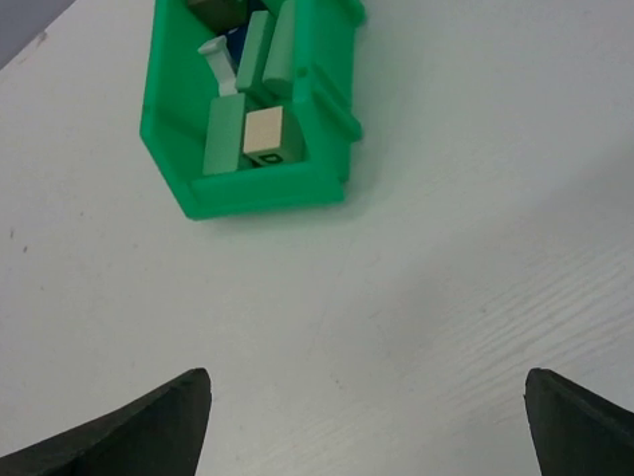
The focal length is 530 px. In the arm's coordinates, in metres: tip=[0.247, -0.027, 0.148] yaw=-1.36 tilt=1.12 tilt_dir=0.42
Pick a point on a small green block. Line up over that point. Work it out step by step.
Small green block: pixel (262, 26)
Spot straight below the gripper: (482, 391)
Error right in the image ≈ -0.137 m
Error up in the image ≈ 0.250 m
Image right, in the arm's axes = (cos(yaw), sin(yaw)) = (cos(-1.36), sin(-1.36)) = (0.209, -0.978)
Image up, in the arm's axes = (-sin(yaw), cos(yaw)) = (0.978, 0.209)
Move = error right * image right + error up * image up = -0.137 * (0.209, -0.978) + 0.250 * (0.978, 0.209) = (0.216, 0.186) m
New position = tip + move = (0.247, -0.027) + (0.216, 0.186) = (0.463, 0.159) m
Distance to move = sqrt(0.216^2 + 0.186^2) = 0.285 m
Lined up before moving (within 0.02 m)? 0.285 >= 0.02, so no
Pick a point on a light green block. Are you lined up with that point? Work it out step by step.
Light green block: pixel (279, 62)
Spot straight below the gripper: (482, 391)
Error right in the image ≈ -0.120 m
Error up in the image ≈ 0.216 m
Image right, in the arm's axes = (cos(yaw), sin(yaw)) = (cos(-1.36), sin(-1.36)) = (0.209, -0.978)
Image up, in the arm's axes = (-sin(yaw), cos(yaw)) = (0.978, 0.209)
Move = error right * image right + error up * image up = -0.120 * (0.209, -0.978) + 0.216 * (0.978, 0.209) = (0.186, 0.163) m
New position = tip + move = (0.247, -0.027) + (0.186, 0.163) = (0.433, 0.136) m
Distance to move = sqrt(0.186^2 + 0.163^2) = 0.247 m
Lined up (within 0.02 m)? 0.247 >= 0.02, so no
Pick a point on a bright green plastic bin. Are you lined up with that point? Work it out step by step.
Bright green plastic bin: pixel (330, 12)
Spot straight below the gripper: (482, 391)
Error right in the image ≈ -0.077 m
Error up in the image ≈ 0.231 m
Image right, in the arm's axes = (cos(yaw), sin(yaw)) = (cos(-1.36), sin(-1.36)) = (0.209, -0.978)
Image up, in the arm's axes = (-sin(yaw), cos(yaw)) = (0.978, 0.209)
Move = error right * image right + error up * image up = -0.077 * (0.209, -0.978) + 0.231 * (0.978, 0.209) = (0.210, 0.124) m
New position = tip + move = (0.247, -0.027) + (0.210, 0.124) = (0.457, 0.097) m
Distance to move = sqrt(0.210^2 + 0.124^2) = 0.244 m
Lined up (within 0.02 m)? 0.244 >= 0.02, so no
